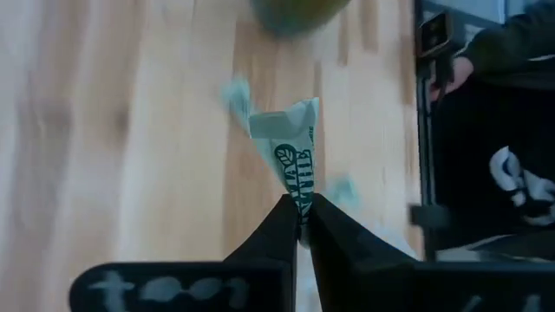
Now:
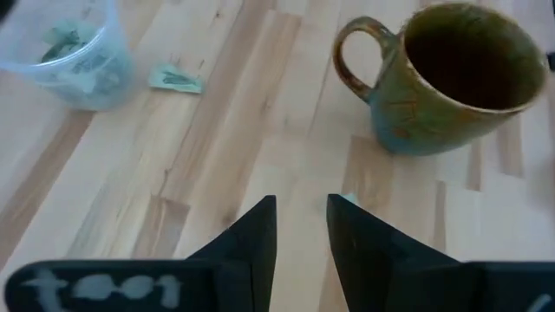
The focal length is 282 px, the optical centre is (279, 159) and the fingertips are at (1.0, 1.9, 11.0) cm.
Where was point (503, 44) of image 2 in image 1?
out of view
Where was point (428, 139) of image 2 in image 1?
[304, 16]
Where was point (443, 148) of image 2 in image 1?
[318, 23]
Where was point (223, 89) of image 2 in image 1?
out of view
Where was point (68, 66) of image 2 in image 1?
out of view
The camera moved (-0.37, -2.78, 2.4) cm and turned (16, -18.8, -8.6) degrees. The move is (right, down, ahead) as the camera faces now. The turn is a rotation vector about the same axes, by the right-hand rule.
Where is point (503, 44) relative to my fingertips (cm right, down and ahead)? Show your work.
Match in image 1: out of view, so can't triangulate
Estimated depth ≈ 20.6 cm
Right of the camera ≈ 16.6 cm
Down from the camera ≈ -8.5 cm
From the fingertips = (right, down, depth) − fingertips = (16.6, -8.5, 20.6) − (1.0, 1.9, 11.0) = (15.6, -10.4, 9.6) cm
If I closed now, would that point be between the fingertips? no
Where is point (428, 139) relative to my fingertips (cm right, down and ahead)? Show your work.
Match in image 1: (304, 16)
Lens distortion: small
Corrected for the turn = (304, 16) rotated by (-16, 18.8, 8.6) degrees = (413, 109)
Disparity in y = 109 − 139 = -30 px
Pixels from centre = 109 − 159 = -50 px
Depth = (focal length × move down − pixels from centre × move ahead) / disparity = (282 × (-2.78) − (-50) × 2.4) / (-30) = (-783.96 − (-120)) / (-30) = -663.96 / (-30) = 22.1 cm
Right of the camera = (x − centre x) × depth / focal length = (428 − 279) × 22.1 / 282 = 11.7 cm
Down from the camera = (y − centre y) × depth / focal length = (139 − 159) × 22.1 / 282 = -1.6 cm
From the fingertips = (right, down, depth) − fingertips = (11.7, -1.6, 22.1) − (1.0, 1.9, 11.0) = (10.7, -3.5, 11.1) cm
If I closed now, would that point be between the fingertips? no
